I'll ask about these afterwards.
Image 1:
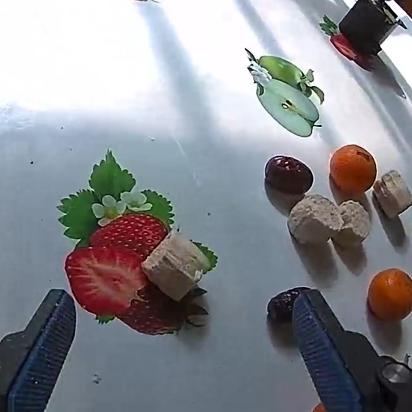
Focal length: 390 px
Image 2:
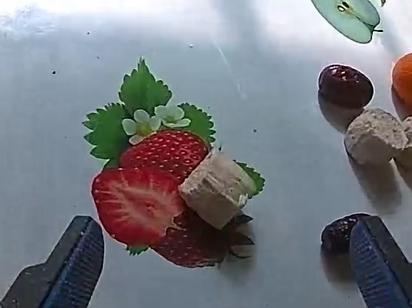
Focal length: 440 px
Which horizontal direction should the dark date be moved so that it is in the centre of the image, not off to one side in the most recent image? left
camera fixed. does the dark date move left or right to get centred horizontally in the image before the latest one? left
